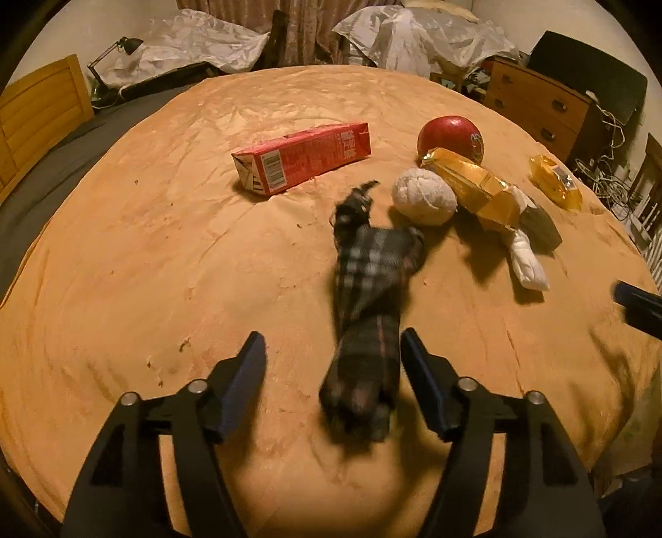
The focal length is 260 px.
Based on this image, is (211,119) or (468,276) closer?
(468,276)

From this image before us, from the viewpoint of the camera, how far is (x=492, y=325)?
0.141 metres

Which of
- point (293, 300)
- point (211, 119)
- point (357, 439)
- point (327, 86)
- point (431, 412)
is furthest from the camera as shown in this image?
point (327, 86)

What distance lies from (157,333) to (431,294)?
0.569 feet

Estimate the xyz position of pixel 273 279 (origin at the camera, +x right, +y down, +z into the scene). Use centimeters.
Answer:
(-3.7, 0.3, 15.2)

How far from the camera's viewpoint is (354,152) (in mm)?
233

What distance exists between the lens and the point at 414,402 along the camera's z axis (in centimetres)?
11.3

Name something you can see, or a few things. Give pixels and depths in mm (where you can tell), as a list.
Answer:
- gold box (472, 186): 157 mm
- red carton (301, 157): 200 mm
- yellow wrapper (555, 182)
- tan blanket (123, 269): 151 mm
- dark plaid cloth (364, 323): 110 mm
- white sock ball (423, 196): 156 mm

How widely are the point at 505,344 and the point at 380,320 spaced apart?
0.097 m

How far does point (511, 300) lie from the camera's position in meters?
0.153

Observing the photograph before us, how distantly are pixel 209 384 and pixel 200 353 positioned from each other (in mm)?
52

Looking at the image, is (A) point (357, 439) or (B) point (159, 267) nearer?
(A) point (357, 439)

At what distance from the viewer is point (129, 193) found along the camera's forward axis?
0.712 ft

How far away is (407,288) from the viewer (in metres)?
0.155

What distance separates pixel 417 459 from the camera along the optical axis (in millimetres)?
95

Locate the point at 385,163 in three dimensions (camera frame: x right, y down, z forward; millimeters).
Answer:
(54, -116, 244)

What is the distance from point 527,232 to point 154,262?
308mm

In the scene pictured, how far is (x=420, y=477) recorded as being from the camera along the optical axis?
0.290ft
